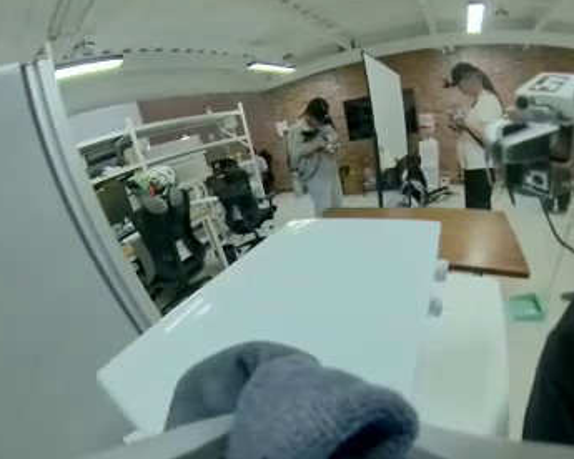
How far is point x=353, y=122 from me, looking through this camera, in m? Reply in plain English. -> The camera sees point x=353, y=122 at a depth of 4.27 metres.
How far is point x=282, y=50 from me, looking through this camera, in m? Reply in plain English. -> The camera sees point x=282, y=50 at a depth of 3.87 metres.
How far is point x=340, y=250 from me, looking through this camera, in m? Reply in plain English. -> The camera sees point x=340, y=250 at a depth of 0.36 metres.
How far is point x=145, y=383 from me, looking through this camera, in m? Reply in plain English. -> The camera sees point x=145, y=383 at a depth of 0.18 metres.
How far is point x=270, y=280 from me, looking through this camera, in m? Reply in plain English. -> The camera sees point x=270, y=280 at a depth of 0.32 metres.
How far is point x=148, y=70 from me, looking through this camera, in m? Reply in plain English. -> The camera sees point x=148, y=70 at a depth of 3.04 metres.
